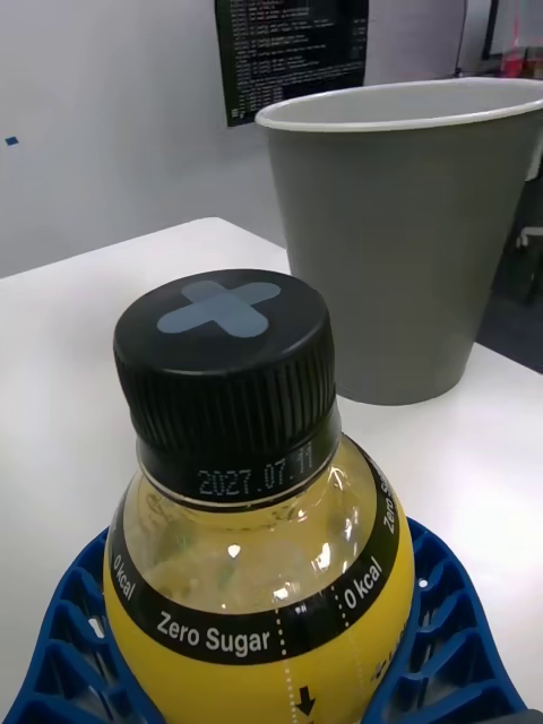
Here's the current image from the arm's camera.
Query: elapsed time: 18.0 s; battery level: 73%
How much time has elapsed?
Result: The elapsed time is 18.0 s.
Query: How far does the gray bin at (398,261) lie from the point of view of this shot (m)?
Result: 0.301
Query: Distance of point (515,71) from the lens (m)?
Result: 1.837
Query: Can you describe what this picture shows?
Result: A blue ridged gripper is around a yellow zero-sugar drink bottle with a black cap, with a large gray cup-shaped container on a white table behind it.
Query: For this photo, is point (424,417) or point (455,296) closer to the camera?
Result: point (455,296)
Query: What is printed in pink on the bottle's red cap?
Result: The cap is black, with a grayish-blue X.
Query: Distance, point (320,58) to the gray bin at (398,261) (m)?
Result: 1.463
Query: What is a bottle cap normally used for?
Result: Sealing
